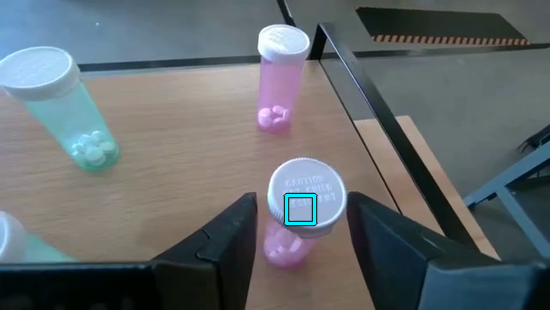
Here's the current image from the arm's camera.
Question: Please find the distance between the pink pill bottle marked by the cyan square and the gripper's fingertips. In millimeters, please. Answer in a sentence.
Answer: The distance from the fingertips to the pink pill bottle marked by the cyan square is 20 millimetres.

